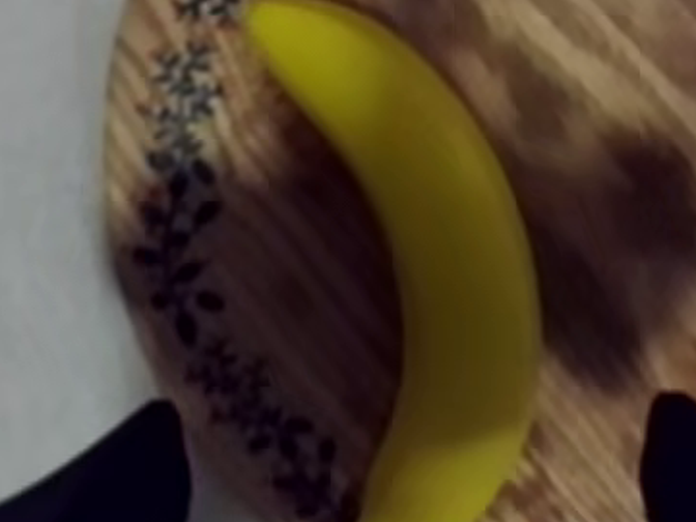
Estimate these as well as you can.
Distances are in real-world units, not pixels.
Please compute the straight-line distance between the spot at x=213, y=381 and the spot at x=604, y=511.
11.7 cm.
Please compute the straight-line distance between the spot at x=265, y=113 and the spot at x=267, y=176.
1.6 cm.
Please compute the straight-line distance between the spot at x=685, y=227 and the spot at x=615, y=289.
2.5 cm.
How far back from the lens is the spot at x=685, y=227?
18.5 cm.
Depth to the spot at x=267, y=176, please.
18.4 cm.
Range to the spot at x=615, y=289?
19.0 cm.
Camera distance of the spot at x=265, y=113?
18.0 cm.
